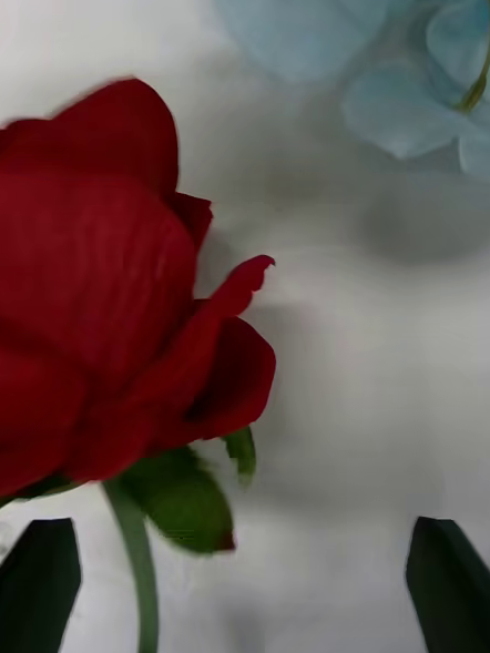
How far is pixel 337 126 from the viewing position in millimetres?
122

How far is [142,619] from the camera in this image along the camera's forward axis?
132mm

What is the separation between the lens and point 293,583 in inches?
5.12

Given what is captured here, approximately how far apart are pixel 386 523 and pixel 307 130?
0.382 ft

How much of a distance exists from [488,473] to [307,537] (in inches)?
2.19

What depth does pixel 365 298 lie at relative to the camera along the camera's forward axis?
0.407 ft

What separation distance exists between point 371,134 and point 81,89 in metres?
0.09

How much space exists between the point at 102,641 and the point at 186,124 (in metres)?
0.16

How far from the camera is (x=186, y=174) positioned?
12.4 centimetres

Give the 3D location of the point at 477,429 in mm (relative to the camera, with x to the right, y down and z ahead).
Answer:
(67, 30, 125)

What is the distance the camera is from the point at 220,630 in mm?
132

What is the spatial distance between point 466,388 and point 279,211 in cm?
7.4

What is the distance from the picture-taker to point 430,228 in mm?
122

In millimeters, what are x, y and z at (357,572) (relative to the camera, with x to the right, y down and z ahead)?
(33, 73, 129)

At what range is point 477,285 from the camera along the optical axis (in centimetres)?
12.3

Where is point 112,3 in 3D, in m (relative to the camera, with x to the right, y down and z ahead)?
(-0.038, -0.093, 0.122)

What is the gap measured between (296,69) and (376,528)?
0.442ft

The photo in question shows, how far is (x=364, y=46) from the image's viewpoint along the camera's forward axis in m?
0.12
